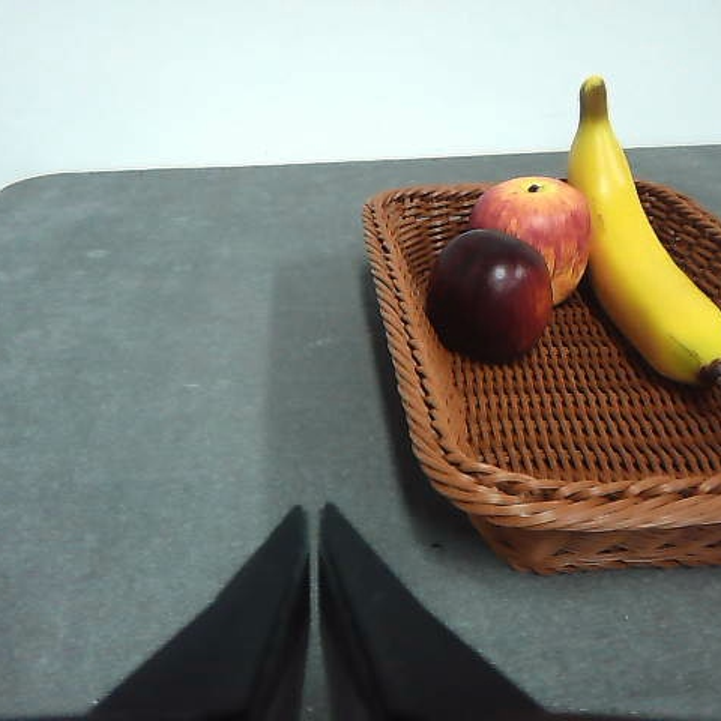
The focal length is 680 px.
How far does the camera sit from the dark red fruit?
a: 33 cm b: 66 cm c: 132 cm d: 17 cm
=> a
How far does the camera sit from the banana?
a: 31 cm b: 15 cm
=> a
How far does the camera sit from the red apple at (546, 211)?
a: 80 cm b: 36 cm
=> b
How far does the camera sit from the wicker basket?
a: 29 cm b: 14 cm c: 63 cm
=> a
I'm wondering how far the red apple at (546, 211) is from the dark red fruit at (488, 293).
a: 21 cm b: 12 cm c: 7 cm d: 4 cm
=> c
